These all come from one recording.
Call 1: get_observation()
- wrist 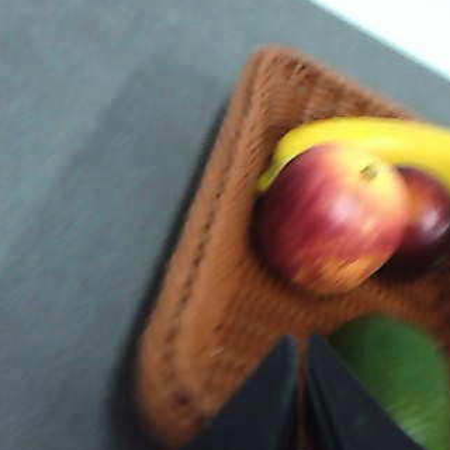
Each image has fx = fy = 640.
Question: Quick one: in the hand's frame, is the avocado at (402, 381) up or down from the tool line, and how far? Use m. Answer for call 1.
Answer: down by 0.080 m

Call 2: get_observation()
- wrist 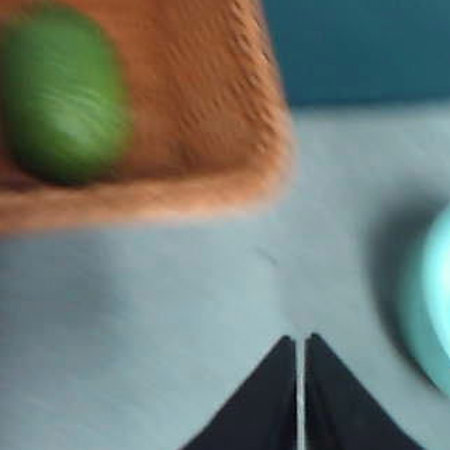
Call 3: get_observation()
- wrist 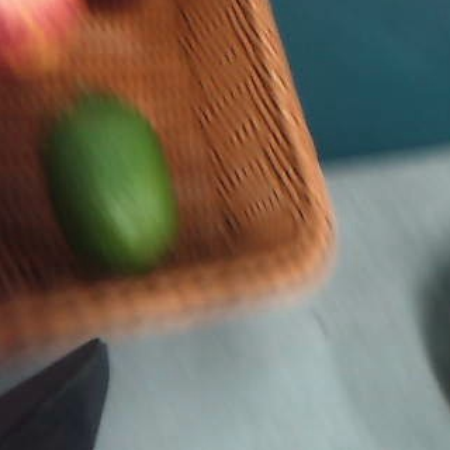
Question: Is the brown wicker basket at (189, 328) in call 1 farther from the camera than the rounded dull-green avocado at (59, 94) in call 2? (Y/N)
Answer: N

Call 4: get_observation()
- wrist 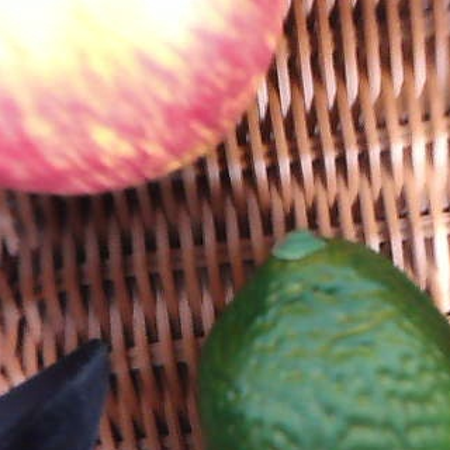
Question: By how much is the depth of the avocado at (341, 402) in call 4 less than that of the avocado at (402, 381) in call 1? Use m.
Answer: 0.145 m

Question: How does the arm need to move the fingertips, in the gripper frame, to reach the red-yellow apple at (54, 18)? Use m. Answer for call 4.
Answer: left by 0.032 m; up by 0.064 m; back by 0.023 m

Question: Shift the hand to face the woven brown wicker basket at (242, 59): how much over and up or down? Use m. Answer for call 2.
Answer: left by 0.029 m; up by 0.027 m

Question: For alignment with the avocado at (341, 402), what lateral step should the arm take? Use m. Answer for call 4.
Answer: right by 0.005 m

